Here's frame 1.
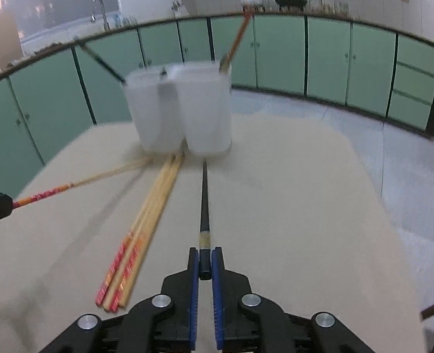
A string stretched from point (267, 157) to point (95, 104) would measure 139.5 cm.
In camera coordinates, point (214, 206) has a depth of 26.9 cm.
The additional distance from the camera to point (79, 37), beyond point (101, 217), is 123.2 cm.
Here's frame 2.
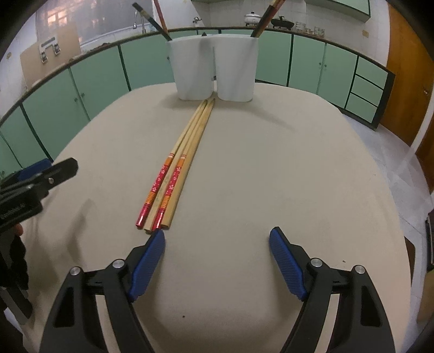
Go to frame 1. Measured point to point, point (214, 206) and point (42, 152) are 135.8 cm apart.
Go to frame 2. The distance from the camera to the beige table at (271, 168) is 16.3 cm.
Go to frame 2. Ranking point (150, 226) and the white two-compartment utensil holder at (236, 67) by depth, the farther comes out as the white two-compartment utensil holder at (236, 67).
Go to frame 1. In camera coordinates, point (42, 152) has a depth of 113.4 cm.
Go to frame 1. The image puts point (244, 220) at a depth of 24.6 cm.
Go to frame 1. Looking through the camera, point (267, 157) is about 33.9 cm away.
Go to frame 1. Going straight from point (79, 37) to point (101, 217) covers 200.3 cm.
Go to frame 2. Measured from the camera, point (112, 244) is 11.8 cm away.
